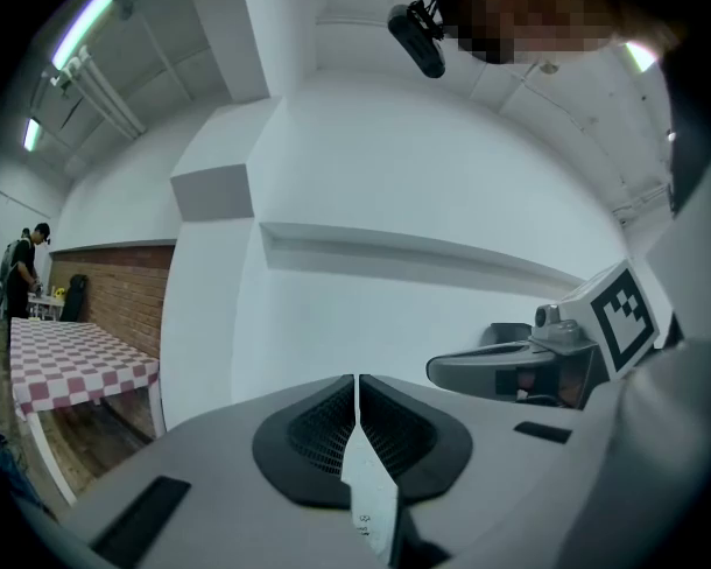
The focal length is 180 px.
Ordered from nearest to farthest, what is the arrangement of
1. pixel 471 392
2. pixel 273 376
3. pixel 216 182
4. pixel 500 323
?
pixel 471 392, pixel 216 182, pixel 273 376, pixel 500 323

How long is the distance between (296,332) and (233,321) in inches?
10.50

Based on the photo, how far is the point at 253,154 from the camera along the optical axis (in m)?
0.51

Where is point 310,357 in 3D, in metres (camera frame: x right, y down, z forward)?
(-0.193, 0.314, 0.714)

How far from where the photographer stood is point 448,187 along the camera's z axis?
0.72 meters

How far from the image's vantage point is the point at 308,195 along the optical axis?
2.185 feet

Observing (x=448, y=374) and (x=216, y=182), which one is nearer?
(x=448, y=374)

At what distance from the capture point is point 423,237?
0.67 metres

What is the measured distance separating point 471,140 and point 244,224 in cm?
138.1

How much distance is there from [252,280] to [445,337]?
88.6 centimetres

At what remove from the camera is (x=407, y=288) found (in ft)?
2.58

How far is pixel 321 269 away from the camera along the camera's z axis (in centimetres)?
77.6

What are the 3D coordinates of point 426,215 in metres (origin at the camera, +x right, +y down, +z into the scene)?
(0.297, -0.294, 0.686)

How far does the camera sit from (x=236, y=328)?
0.55m

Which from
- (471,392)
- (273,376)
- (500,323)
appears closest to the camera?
(471,392)

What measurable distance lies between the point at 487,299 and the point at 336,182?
942 mm

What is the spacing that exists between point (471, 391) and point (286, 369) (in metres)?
0.76

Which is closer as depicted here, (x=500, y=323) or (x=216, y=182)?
(x=216, y=182)

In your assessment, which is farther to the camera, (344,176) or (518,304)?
(518,304)

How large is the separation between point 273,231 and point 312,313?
399 mm

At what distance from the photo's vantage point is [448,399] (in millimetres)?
66

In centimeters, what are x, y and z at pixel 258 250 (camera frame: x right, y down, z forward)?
(-40.1, -14.3, 66.7)

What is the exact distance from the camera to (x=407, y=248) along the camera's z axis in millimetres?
799
